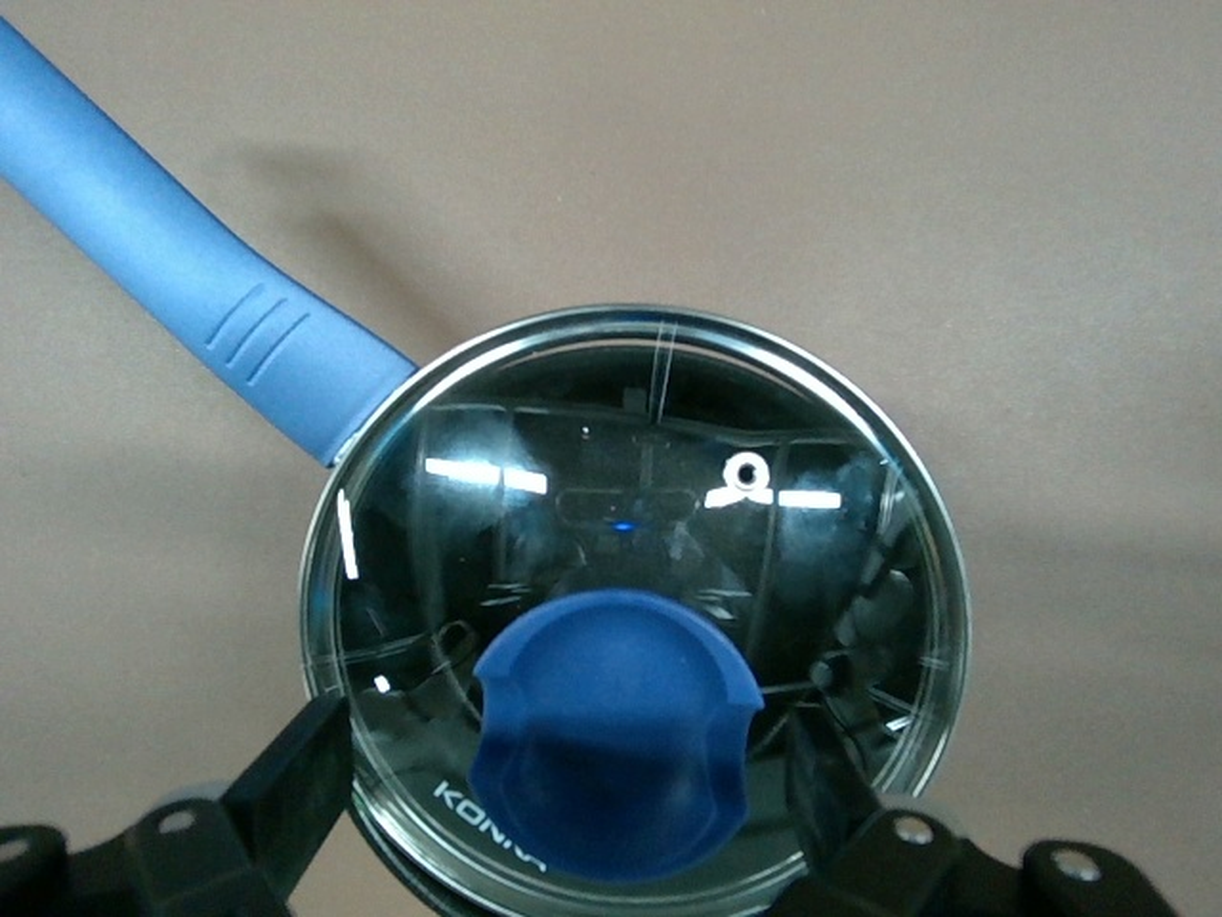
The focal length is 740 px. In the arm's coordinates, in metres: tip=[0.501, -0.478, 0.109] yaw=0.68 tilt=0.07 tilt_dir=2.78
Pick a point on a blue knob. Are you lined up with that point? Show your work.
Blue knob: at (621, 702)
Going straight down, the gripper lands at: (570, 746)
Error right in the picture: about 0.012 m
Error up in the picture: about 0.017 m
Picture right, in the arm's axes = (cos(yaw), sin(yaw)) = (cos(0.68), sin(0.68)) = (0.778, 0.629)
Picture up, in the arm's axes = (-sin(yaw), cos(yaw)) = (-0.629, 0.778)
Move = error right * picture right + error up * picture up = 0.012 * (0.778, 0.629) + 0.017 * (-0.629, 0.778) = (-0.001, 0.021) m
Target = tip + move = (0.501, -0.478) + (-0.001, 0.021) = (0.500, -0.457) m
Length of the move = sqrt((-0.001)^2 + 0.021^2) = 0.021 m
Lined up (within 0.02 m)? 0.021 >= 0.02, so no
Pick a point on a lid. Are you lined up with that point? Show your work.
Lid: at (669, 457)
Going straight down, the gripper lands at: (570, 746)
Error right in the picture: about 0.023 m
Error up in the picture: about 0.064 m
Picture right, in the arm's axes = (cos(yaw), sin(yaw)) = (cos(0.68), sin(0.68)) = (0.778, 0.629)
Picture up, in the arm's axes = (-sin(yaw), cos(yaw)) = (-0.629, 0.778)
Move = error right * picture right + error up * picture up = 0.023 * (0.778, 0.629) + 0.064 * (-0.629, 0.778) = (-0.022, 0.064) m
Target = tip + move = (0.501, -0.478) + (-0.022, 0.064) = (0.479, -0.414) m
Length of the move = sqrt((-0.022)^2 + 0.064^2) = 0.068 m
Lined up (within 0.02 m)? 0.068 >= 0.02, so no
